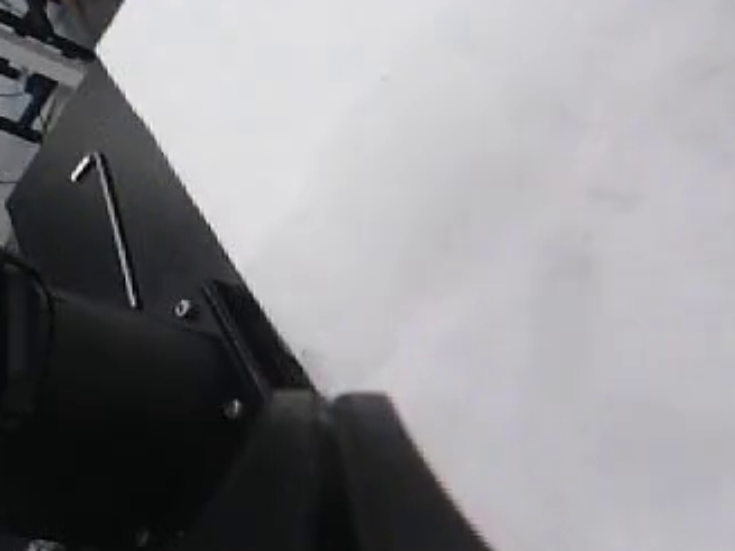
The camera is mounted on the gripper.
From the camera, how far is pixel (245, 428), in cm? -> 44.6 centimetres
What distance is there between pixel (538, 169) and pixel (628, 139), in cm? -> 3.7 centimetres
Which one is more in the foreground, pixel (245, 95) or pixel (610, 536)? -> pixel (610, 536)
Along the viewing direction, how far away is pixel (464, 419), in cm? -> 38.0 centimetres
is pixel (628, 139) behind pixel (305, 43) depth-wise -> nope
I want to know how far pixel (538, 169) is from the camera. [cm] -> 38.9 centimetres
What is the true 3D distance from pixel (245, 95) to pixel (305, 43), in cm? -> 4.6 centimetres
